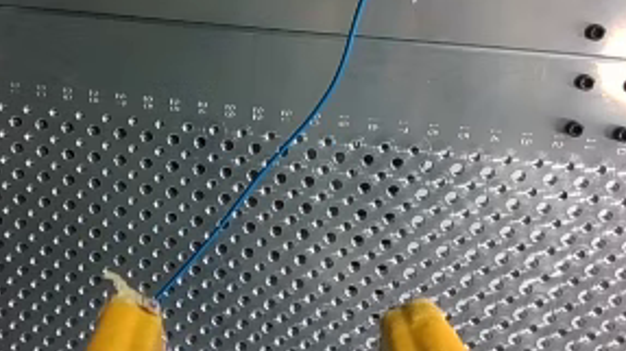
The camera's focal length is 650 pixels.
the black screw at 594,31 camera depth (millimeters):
406
